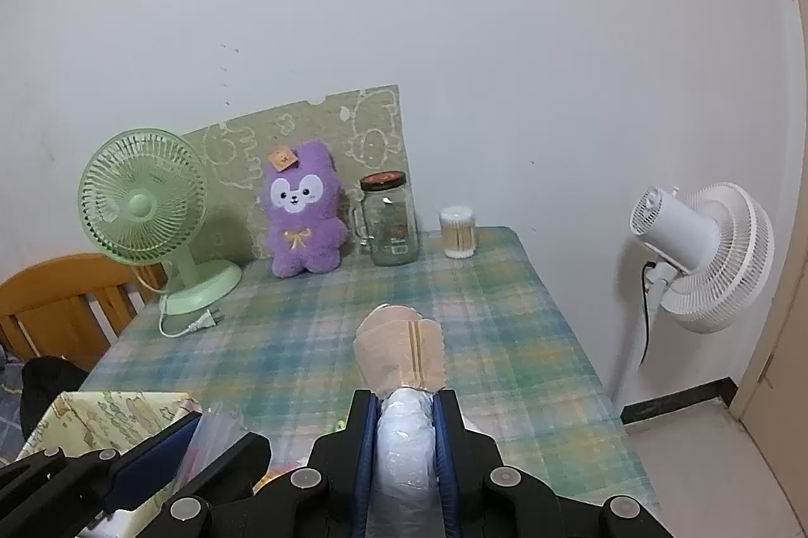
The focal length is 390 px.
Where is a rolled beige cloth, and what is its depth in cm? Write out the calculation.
Pixel: (400, 346)
Endpoints: (355, 354), (444, 344)
Size in the image = √((444 − 355)² + (354 − 344)²) = 90 px
Actual size ≈ 3.1 cm
Depth = focal length × actual size / size in the image = 390 × 3.1 / 90 = 13.4 cm
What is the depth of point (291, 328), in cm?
51.1
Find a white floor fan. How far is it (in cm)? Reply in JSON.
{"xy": [704, 255], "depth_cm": 51.8}
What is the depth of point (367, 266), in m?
0.642
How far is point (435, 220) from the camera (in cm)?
71.0
